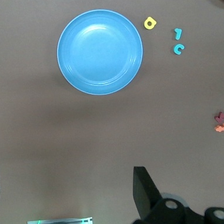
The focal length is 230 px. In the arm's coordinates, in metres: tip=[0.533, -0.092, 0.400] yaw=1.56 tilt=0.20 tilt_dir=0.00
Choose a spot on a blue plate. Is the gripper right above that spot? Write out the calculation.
Blue plate: pixel (99, 52)
Where the gripper would land: (76, 64)
Gap right in the picture: about 0.057 m
Gap up in the picture: about 0.027 m
Picture right, in the arm's axes = (cos(yaw), sin(yaw)) = (cos(1.56), sin(1.56)) = (0.011, 1.000)
Picture up, in the arm's axes = (-sin(yaw), cos(yaw)) = (-1.000, 0.011)
Move = gap right * picture right + gap up * picture up = 0.057 * (0.011, 1.000) + 0.027 * (-1.000, 0.011) = (-0.026, 0.057) m
Target = tip + move = (0.533, -0.092) + (-0.026, 0.057) = (0.507, -0.035) m
Distance to move = sqrt((-0.026)^2 + 0.057^2) = 0.063 m
Lined up (within 0.02 m)? 0.063 >= 0.02, so no
